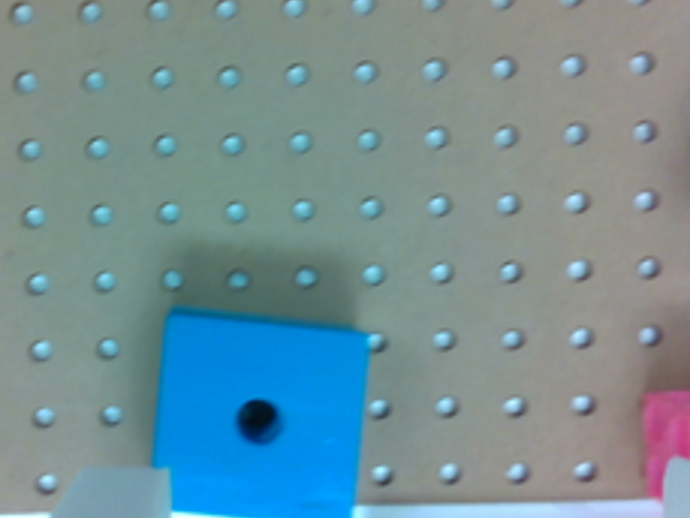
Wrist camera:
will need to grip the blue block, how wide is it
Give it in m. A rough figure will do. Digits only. 0.07
